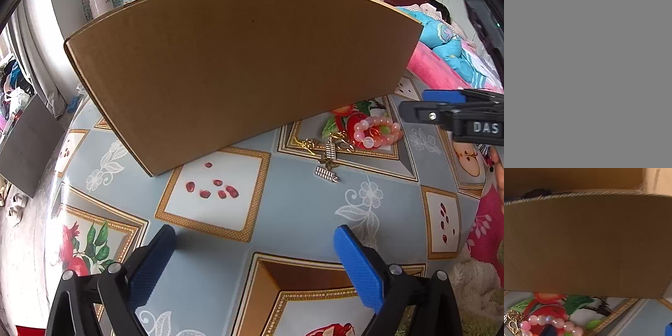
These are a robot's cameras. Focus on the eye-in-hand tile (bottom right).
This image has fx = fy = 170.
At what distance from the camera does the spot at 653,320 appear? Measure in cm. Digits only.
14.5
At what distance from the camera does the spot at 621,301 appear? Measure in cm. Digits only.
16.4
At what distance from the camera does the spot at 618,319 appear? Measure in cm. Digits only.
15.2
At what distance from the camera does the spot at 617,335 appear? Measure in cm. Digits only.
14.1
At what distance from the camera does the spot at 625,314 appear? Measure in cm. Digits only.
15.4
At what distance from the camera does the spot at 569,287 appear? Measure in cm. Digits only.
16.2
